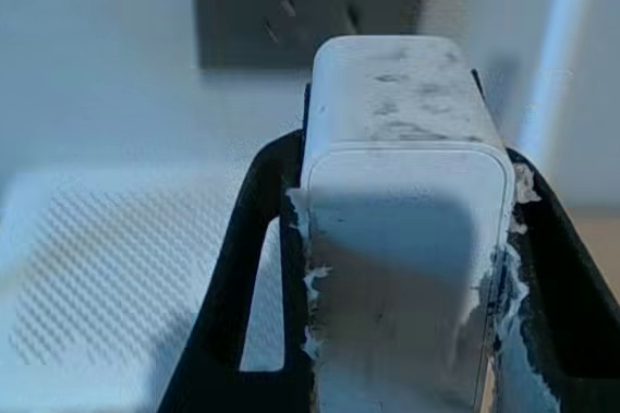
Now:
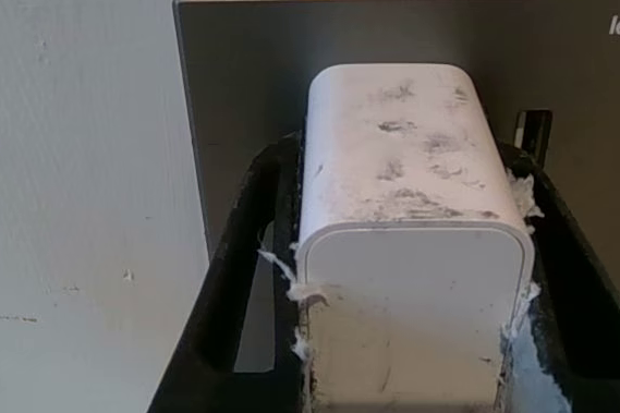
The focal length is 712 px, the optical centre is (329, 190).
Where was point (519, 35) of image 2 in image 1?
out of view
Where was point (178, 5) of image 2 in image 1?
out of view
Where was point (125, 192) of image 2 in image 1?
out of view
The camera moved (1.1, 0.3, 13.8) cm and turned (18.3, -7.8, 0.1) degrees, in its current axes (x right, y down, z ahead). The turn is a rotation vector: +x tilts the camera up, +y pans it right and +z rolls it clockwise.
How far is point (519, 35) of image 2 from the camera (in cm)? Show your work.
In image 1: out of view, so can't triangulate
Depth ≈ 12.0 cm
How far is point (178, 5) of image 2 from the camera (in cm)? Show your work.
In image 1: out of view, so can't triangulate
Depth ≈ 11.6 cm
